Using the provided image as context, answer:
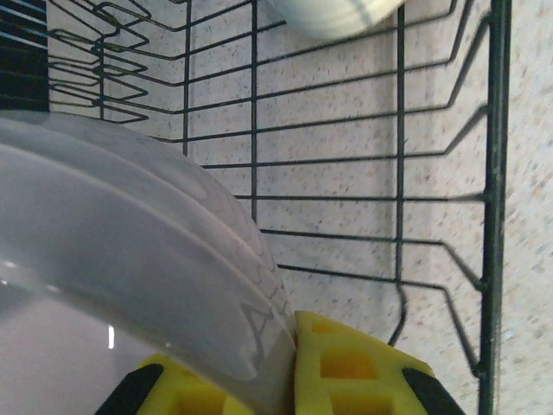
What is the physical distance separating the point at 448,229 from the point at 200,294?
0.192 meters

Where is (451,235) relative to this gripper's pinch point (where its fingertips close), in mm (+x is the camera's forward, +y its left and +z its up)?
(112, -106, 17)

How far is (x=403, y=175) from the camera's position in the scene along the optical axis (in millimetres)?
220

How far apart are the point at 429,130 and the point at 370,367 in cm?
18.4

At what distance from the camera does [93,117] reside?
46.5cm

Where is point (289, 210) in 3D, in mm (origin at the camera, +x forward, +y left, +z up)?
(270, -11, -3)

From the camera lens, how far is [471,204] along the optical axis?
0.652 feet

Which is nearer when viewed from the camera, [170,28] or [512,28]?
[512,28]

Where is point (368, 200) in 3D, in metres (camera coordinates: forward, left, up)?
(0.233, -0.064, 0.005)

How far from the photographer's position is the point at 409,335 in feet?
0.720

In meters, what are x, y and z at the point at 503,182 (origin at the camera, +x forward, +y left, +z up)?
(0.090, -0.061, 0.007)

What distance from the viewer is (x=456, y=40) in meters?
0.198

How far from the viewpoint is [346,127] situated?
9.53 inches

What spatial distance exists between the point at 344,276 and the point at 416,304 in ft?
0.166

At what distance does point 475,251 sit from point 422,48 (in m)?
0.130

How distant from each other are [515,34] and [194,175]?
20.6cm

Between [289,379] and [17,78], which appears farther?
[17,78]

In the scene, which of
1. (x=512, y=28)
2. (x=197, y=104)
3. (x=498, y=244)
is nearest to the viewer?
(x=498, y=244)

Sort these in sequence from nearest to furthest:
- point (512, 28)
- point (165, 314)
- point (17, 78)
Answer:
point (165, 314) → point (512, 28) → point (17, 78)

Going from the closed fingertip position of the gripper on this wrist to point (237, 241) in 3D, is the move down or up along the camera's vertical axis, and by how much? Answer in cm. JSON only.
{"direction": "up", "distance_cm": 2.7}

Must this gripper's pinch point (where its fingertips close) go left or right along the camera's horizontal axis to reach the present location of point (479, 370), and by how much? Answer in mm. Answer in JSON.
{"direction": "right", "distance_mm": 56}

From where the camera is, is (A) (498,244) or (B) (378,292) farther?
(B) (378,292)

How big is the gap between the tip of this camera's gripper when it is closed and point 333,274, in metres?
0.158

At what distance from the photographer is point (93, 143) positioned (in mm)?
61

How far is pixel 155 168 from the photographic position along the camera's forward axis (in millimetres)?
67

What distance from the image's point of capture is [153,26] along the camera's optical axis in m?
0.366

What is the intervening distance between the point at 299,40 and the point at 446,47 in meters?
0.109
